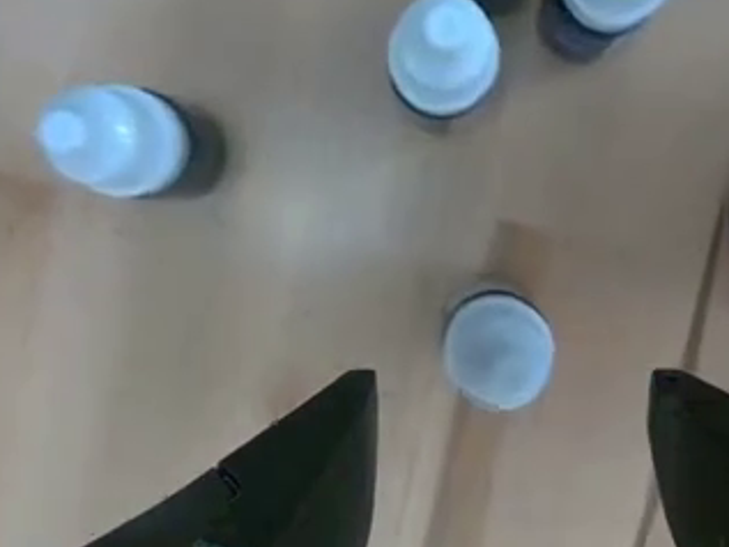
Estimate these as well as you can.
more remote of the spot at pixel x=451, y=391 and the spot at pixel x=120, y=164: spot at pixel x=451, y=391
sensor-to-spot at pixel x=472, y=28 distance (inches): 4
the spot at pixel x=693, y=164 observed depth (inches): 6
the spot at pixel x=431, y=83 depth (from camera) (inches): 4
the spot at pixel x=238, y=51 camera depth (inches): 6
the spot at pixel x=684, y=263 camera distance (inches): 6
